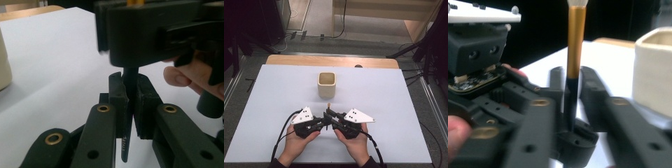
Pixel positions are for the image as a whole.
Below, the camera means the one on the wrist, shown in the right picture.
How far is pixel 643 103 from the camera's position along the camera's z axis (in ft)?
0.795

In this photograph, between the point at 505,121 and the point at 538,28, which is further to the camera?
the point at 538,28

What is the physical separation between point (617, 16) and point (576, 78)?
1.360m

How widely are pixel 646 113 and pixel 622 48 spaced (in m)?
0.282

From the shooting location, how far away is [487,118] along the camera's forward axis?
0.101 metres

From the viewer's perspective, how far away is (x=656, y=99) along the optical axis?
21.8 centimetres

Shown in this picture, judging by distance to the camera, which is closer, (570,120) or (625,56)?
(570,120)

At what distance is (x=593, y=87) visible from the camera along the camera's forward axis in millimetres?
81

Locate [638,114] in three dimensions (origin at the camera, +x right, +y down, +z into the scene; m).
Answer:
(0.034, 0.013, 0.066)

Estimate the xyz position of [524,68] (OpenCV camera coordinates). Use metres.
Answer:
(-0.109, -0.046, 0.469)

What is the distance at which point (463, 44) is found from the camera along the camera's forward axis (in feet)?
0.332

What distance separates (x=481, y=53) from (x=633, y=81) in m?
0.215

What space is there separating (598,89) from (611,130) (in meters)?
0.021

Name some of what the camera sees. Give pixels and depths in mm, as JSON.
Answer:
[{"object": "upright makeup brush", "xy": [573, 63], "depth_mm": 81}]

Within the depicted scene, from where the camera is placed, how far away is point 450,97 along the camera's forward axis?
0.103m

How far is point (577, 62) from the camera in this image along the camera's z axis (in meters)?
0.081

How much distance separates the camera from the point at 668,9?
144.7 centimetres

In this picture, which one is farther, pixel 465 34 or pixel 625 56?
pixel 625 56
